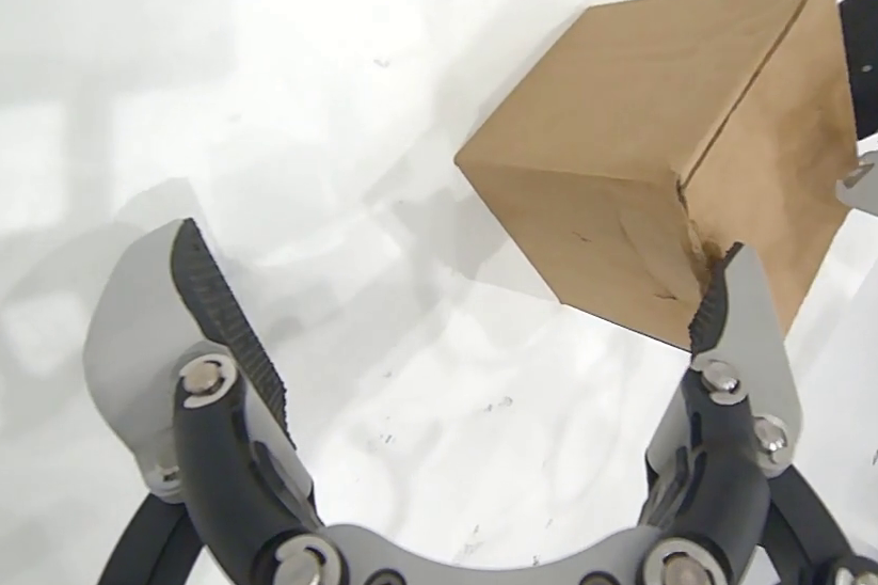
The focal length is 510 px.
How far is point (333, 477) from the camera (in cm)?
15.7
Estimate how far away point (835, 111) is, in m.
0.144
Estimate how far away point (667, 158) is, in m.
0.111
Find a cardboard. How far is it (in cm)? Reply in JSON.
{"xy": [676, 127], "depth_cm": 11.6}
